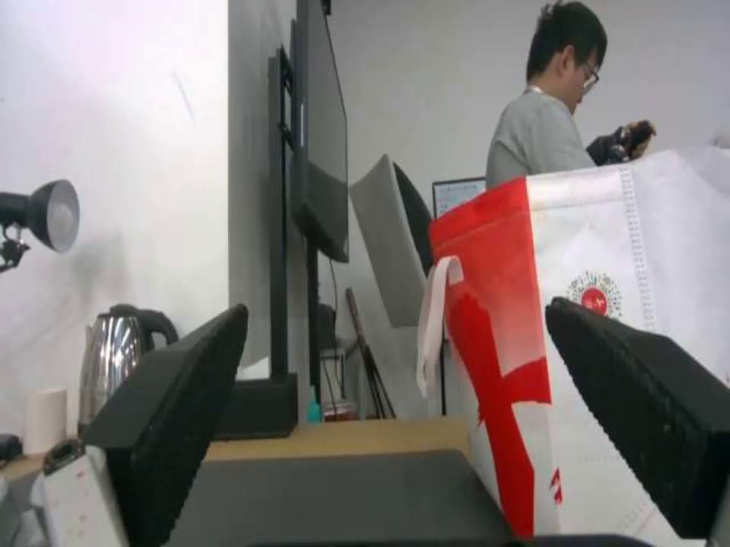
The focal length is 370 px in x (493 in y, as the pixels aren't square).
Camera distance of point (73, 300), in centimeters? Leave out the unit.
96.7
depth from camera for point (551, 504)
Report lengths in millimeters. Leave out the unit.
309
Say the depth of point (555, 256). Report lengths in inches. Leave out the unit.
13.1
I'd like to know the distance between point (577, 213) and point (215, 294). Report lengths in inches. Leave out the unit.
33.5
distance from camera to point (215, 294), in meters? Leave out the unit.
0.951
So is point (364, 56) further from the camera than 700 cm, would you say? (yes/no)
no
